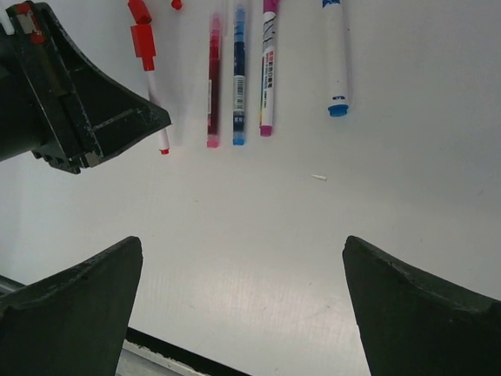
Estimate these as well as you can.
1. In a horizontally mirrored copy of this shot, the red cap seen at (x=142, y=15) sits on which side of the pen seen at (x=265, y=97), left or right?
Right
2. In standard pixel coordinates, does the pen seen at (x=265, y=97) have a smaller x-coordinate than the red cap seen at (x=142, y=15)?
No
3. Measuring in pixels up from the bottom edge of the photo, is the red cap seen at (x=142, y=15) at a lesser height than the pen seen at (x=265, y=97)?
No
